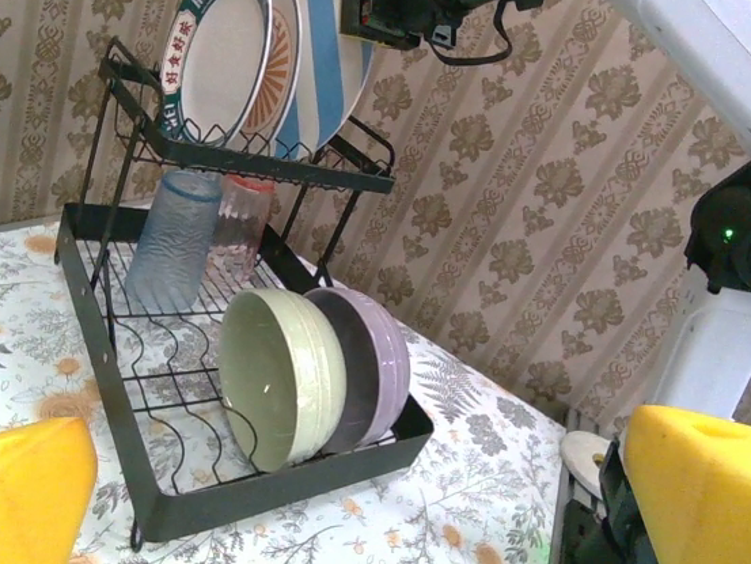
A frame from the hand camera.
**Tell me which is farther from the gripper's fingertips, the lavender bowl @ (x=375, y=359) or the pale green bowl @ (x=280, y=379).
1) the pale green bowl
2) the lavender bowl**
1

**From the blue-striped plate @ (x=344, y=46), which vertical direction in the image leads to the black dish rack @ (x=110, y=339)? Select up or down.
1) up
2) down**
2

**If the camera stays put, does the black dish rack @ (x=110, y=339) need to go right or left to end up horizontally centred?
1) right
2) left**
1

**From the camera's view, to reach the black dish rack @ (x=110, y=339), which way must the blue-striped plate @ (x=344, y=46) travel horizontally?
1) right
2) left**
2

